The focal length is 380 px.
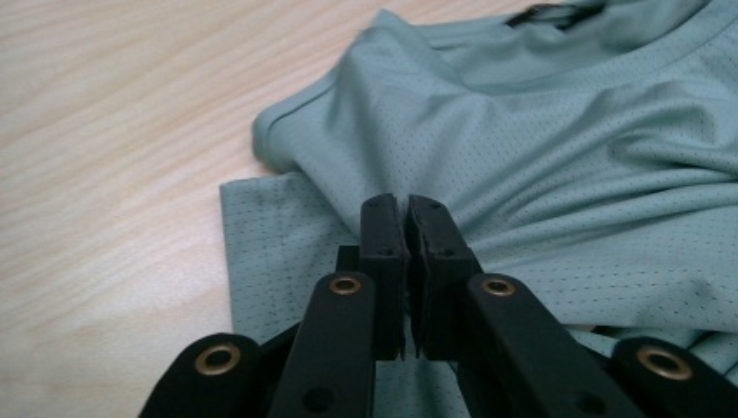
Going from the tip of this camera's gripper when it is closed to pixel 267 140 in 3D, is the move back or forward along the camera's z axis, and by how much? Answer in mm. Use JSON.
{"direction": "forward", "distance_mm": 23}

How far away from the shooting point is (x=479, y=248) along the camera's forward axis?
0.117m

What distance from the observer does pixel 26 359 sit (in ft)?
0.342

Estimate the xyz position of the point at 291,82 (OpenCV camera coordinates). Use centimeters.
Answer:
(-3.3, -5.5, 16.6)

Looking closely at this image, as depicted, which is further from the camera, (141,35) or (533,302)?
(141,35)

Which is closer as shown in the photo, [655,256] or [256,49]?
[655,256]

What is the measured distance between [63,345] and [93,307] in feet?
0.039

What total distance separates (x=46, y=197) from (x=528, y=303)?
15.5 centimetres

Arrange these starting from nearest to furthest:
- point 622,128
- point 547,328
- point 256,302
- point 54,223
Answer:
point 547,328, point 256,302, point 54,223, point 622,128

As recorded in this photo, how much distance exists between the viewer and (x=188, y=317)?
11.3 centimetres

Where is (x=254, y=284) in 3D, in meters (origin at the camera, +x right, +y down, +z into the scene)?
(-0.030, 0.020, 0.100)

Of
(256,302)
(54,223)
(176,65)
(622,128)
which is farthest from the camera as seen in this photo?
(176,65)

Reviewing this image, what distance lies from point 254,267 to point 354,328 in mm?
52

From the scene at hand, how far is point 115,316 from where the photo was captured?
0.112 m

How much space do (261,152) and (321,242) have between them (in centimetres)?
4.5

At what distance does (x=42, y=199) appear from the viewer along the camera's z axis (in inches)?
5.08

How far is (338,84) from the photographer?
16.3 centimetres

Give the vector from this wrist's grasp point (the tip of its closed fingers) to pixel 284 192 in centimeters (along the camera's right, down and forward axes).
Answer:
(-3.7, -1.2, 0.8)

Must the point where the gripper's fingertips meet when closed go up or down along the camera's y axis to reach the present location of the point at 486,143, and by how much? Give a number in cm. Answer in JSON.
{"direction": "up", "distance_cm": 3.0}

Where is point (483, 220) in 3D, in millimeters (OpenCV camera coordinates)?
(38, 4, 123)

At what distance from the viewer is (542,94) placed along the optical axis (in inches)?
6.18

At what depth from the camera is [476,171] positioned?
0.127m

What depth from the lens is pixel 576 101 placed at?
15.5 cm

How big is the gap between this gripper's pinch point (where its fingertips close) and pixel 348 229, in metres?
0.016

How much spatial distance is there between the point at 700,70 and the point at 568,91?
65 mm

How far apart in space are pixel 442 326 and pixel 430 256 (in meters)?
0.015

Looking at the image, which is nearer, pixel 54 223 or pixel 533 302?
pixel 533 302
